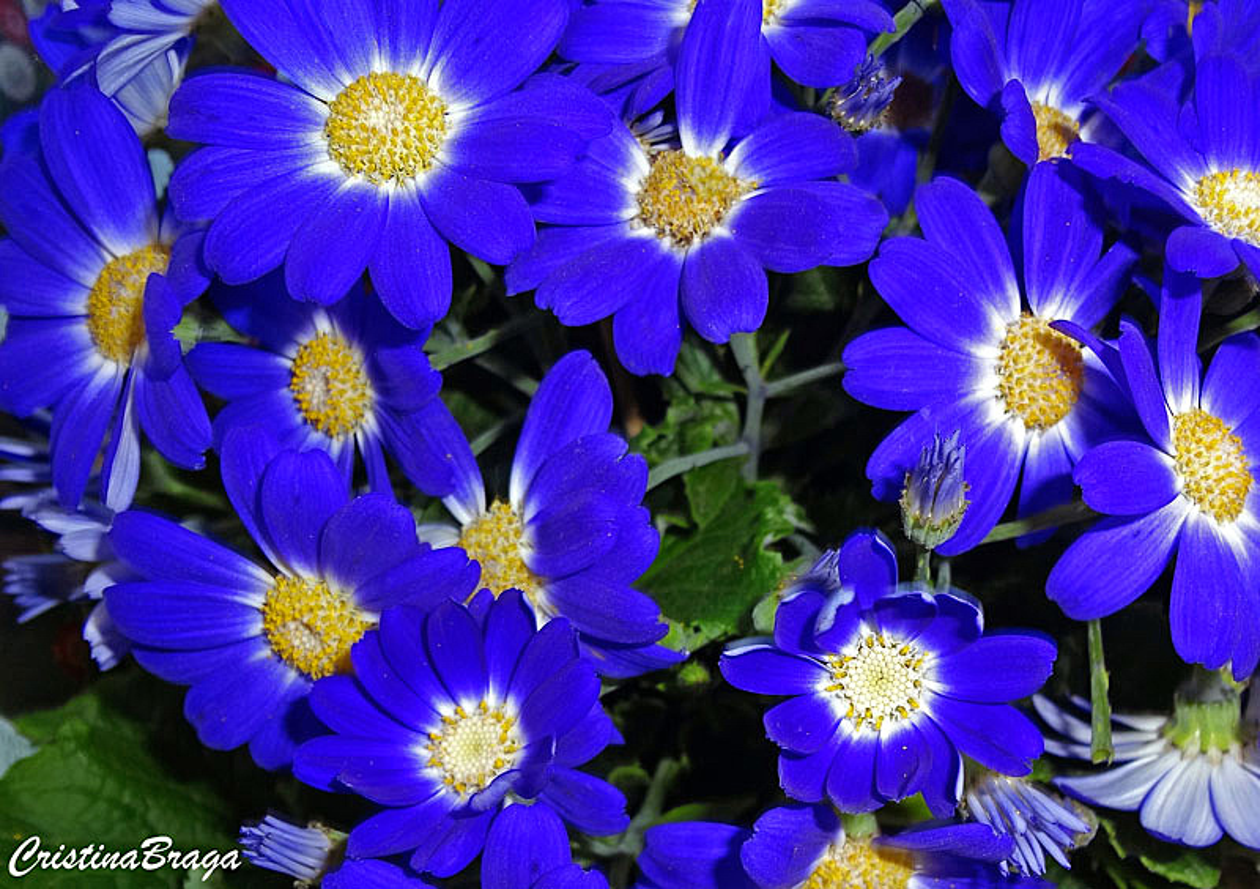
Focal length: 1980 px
<question>Next: overall length of the cineraria flower at (x=993, y=347). (in millimeters) Return JSON.</question>
<answer>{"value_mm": 41}</answer>
<question>gripper aperture needed for the yellow pollen disc at (x=386, y=128), in millimeters? Return JSON.</question>
<answer>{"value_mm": 13}</answer>
<question>how wide would u say the blue petal at (x=100, y=167) is
(in millimeters) Return JSON.</question>
<answer>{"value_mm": 10}</answer>
<question>Along its longest axis, how long is the blue petal at (x=100, y=167), in millimeters? Return JSON.</question>
<answer>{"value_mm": 19}</answer>
